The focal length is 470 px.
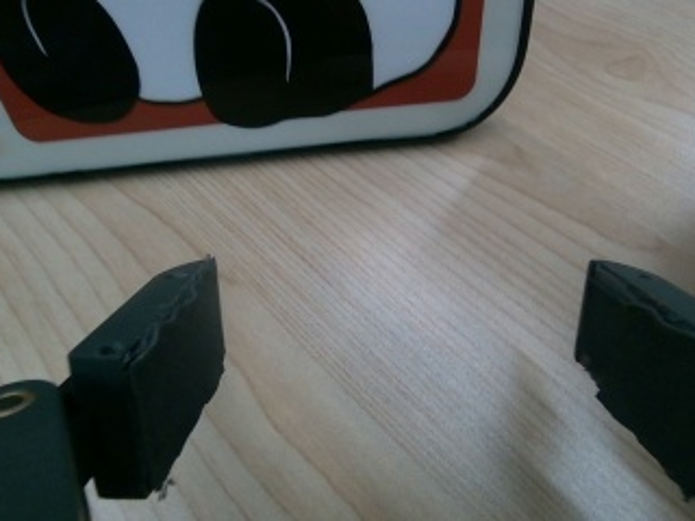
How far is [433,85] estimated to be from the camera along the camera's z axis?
0.14 m

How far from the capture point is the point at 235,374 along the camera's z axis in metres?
0.13

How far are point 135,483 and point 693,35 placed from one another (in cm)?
22.0

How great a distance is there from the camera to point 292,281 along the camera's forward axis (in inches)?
5.61

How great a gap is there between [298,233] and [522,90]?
9.5 centimetres

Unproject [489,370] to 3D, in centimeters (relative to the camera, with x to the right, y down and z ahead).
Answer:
(3.8, 2.9, 12.5)

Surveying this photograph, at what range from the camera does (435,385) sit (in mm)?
125

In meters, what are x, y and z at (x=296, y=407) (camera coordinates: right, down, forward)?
(-0.013, 0.039, 0.126)

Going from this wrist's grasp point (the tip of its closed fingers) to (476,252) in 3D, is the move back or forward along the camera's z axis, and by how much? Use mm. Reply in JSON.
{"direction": "forward", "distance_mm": 28}

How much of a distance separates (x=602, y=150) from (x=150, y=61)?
0.14 metres

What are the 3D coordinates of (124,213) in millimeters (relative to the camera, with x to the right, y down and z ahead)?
(-74, -16, 160)

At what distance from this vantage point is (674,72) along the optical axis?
0.16 meters

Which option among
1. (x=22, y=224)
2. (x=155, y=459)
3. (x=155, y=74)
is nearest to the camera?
(x=155, y=459)

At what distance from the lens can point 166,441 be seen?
2.81 inches

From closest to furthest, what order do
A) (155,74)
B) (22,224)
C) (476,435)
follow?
(476,435) < (155,74) < (22,224)

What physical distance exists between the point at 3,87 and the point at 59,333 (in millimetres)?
75

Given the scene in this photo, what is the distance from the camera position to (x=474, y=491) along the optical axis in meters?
0.11

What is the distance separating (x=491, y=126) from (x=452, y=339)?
77 mm

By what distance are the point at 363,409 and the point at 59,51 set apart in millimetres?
131

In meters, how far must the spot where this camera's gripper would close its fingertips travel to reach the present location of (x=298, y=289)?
0.04

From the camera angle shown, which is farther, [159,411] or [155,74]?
[155,74]

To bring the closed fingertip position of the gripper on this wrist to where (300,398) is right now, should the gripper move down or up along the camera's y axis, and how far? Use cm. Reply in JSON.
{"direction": "down", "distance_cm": 3.1}

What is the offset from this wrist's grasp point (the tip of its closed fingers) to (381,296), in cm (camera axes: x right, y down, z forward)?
(-0.2, 0.4, 2.6)

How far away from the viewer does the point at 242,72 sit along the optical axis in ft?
0.46

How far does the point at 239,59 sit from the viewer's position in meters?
0.14

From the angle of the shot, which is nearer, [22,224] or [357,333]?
[357,333]

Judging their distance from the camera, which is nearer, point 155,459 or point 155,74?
point 155,459
